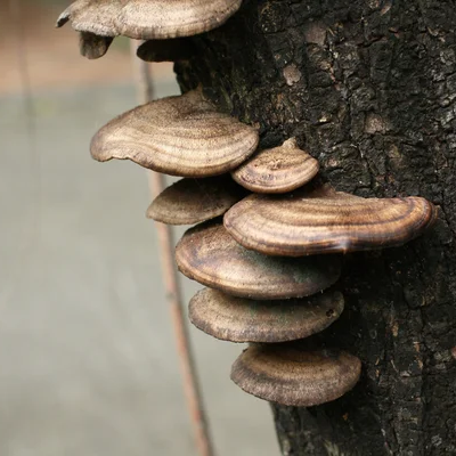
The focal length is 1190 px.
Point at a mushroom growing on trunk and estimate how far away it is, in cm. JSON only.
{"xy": [177, 137], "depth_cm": 53.8}
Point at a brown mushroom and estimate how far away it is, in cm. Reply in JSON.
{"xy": [326, 222], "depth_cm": 49.7}
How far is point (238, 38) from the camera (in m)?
0.540
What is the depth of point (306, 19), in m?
0.523
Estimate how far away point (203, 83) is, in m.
0.575
